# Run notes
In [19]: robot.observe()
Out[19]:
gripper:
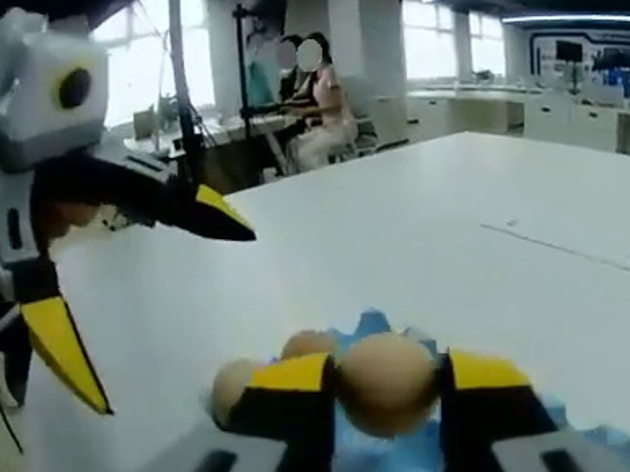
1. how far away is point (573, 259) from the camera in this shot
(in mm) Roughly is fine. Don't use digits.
two hundred ninety-one millimetres
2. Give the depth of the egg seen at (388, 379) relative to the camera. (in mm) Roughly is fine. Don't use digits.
one hundred five millimetres
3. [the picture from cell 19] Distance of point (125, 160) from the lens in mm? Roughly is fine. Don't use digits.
two hundred one millimetres
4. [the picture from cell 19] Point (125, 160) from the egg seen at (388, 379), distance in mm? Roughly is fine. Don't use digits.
two hundred two millimetres
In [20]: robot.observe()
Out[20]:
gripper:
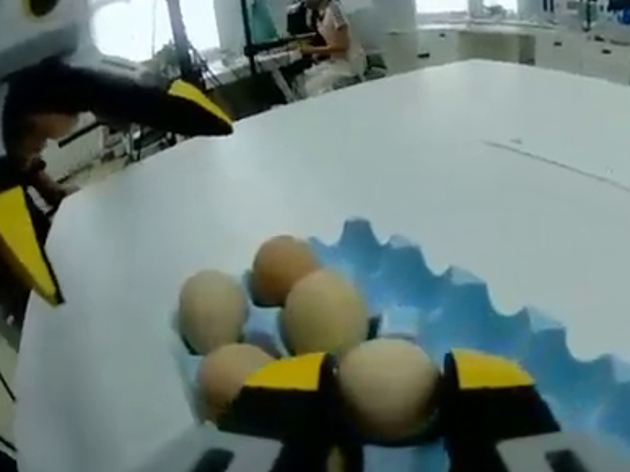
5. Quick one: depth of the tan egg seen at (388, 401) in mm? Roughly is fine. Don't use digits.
one hundred two millimetres
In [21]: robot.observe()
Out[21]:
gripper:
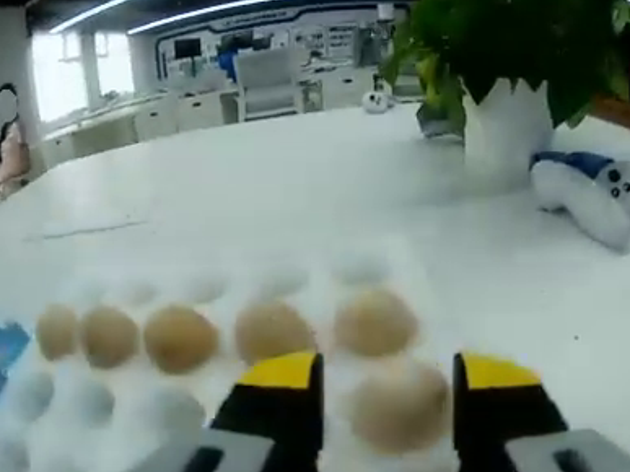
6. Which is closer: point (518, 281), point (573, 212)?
point (518, 281)
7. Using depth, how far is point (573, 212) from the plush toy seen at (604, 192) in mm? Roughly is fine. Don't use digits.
thirty-eight millimetres
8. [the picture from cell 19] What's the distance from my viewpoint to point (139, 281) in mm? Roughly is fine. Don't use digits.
four hundred six millimetres
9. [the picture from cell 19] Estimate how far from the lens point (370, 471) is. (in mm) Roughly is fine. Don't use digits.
one hundred twenty-nine millimetres
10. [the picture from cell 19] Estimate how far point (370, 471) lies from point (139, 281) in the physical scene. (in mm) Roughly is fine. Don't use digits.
three hundred seventy-seven millimetres
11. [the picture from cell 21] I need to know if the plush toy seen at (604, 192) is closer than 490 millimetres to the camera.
yes
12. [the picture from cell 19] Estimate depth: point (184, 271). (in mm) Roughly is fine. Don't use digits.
four hundred nineteen millimetres
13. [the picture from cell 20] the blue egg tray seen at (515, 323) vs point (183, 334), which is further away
point (183, 334)
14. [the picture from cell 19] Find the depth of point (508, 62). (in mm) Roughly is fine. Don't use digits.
four thousand nine hundred eighty-five millimetres
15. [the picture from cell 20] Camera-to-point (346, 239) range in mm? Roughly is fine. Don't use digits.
two hundred thirty-three millimetres
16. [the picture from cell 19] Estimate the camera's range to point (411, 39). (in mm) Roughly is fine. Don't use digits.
four thousand seven hundred three millimetres
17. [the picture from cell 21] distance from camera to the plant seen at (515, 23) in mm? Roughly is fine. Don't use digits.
two hundred forty-six millimetres
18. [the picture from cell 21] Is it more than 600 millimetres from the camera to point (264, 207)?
no
